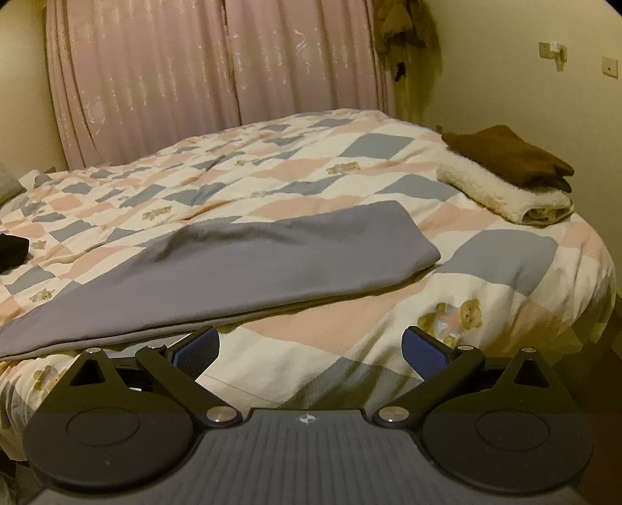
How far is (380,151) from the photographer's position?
2.299ft

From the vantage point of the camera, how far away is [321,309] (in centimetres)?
29.5

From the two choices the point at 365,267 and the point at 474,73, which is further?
the point at 474,73

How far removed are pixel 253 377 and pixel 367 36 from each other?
7.192ft

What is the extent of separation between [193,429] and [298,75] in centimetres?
211.1

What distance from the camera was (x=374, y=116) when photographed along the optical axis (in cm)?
112.3

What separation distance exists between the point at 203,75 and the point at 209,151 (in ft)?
3.276

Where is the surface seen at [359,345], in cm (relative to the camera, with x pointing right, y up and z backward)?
(4.5, -7.3, -25.7)

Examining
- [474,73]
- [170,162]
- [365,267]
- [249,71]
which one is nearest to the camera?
[365,267]

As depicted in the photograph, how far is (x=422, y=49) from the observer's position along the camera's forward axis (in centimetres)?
156.4

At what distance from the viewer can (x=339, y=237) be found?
37.8cm

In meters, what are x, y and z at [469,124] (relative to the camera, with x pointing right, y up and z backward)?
(1.065, 0.937, -1.559)

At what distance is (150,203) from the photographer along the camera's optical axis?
655mm

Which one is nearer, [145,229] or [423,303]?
[423,303]

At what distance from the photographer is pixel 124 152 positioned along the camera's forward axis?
169.8 centimetres

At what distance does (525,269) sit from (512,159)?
234 millimetres

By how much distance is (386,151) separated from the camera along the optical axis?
2.298ft
